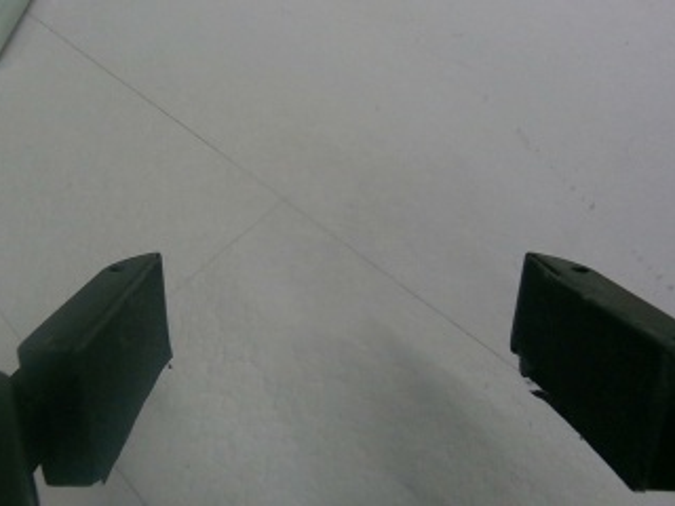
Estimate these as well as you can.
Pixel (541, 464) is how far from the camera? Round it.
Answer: 13 cm
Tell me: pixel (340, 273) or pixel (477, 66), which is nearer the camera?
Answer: Pixel (340, 273)
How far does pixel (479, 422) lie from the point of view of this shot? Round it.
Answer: 13 cm
